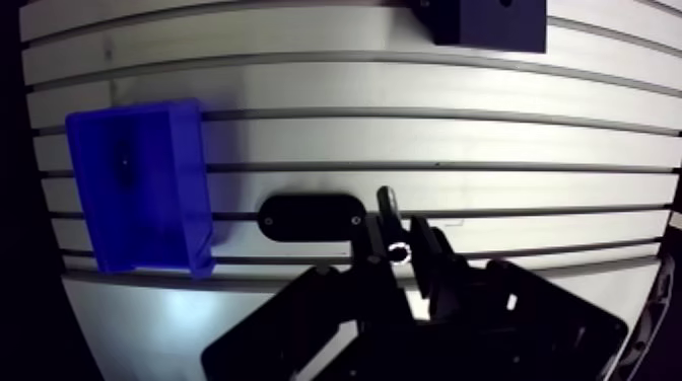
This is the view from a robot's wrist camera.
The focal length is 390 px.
What's the camera depth reading for the bolt at 388,203? 0.189 meters
Order the spot at pixel 338,336 and the spot at pixel 474,182 by distance to the camera: which is closest? The spot at pixel 474,182
Estimate the true distance between the bolt at 388,203 and the spot at pixel 216,64. 0.227 meters
How distant is the spot at pixel 622,186 from the spot at pixel 338,336? 0.381 meters
What's the distance to the spot at pixel 50,158 from the camera position? 0.354 meters
depth from camera for the spot at pixel 71,263 0.403 meters
